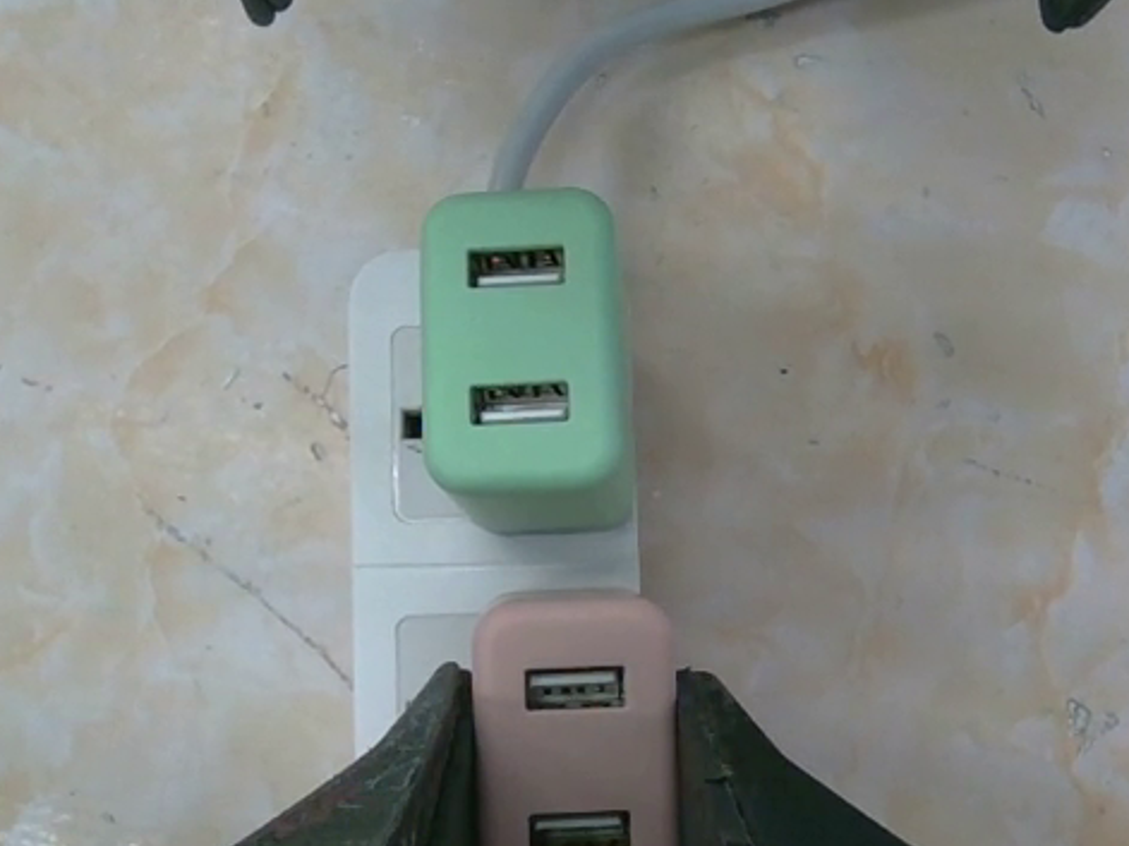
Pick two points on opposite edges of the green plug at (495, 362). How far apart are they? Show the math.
Actual span ≈ 2.6 cm
Opposite edges: (422, 366), (625, 357)
Span in the image = √((625 − 422)² + (366 − 357)²) = 203 px
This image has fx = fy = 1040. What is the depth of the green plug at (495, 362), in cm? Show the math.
Distance = focal length × actual span / span in the image = 1040 × 2.6 / 203 = 13.3 cm
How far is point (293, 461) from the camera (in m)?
0.218
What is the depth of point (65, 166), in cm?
22.1
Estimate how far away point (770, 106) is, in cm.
23.1
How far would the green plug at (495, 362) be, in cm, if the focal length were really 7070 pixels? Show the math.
Distance = focal length × actual span / span in the image = 7070 × 2.6 / 203 = 90.6 cm
